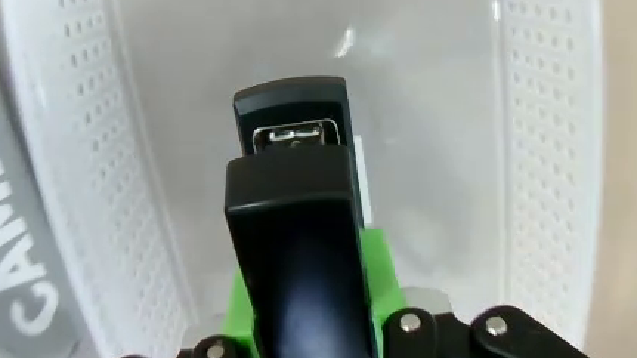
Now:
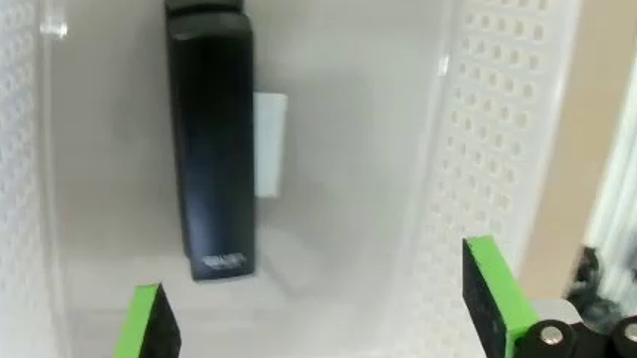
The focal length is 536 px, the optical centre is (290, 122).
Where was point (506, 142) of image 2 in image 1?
[562, 147]
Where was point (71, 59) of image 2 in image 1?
[167, 150]
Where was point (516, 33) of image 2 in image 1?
[552, 43]
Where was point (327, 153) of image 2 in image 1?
[408, 178]
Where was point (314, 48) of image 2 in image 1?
[375, 91]
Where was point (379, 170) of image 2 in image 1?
[459, 183]
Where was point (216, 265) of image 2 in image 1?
hidden
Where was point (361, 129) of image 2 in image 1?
[435, 151]
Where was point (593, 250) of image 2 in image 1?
out of view
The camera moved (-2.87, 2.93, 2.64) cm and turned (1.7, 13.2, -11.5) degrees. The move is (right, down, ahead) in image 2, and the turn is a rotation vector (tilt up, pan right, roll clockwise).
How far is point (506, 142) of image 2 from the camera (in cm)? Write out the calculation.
In image 1: (562, 147)
Lens distortion: too large to triangulate
Depth by eye ≈ 22.1 cm
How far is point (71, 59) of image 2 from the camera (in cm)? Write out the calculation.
In image 1: (167, 150)
Lens distortion: too large to triangulate
Depth by eye ≈ 21.4 cm
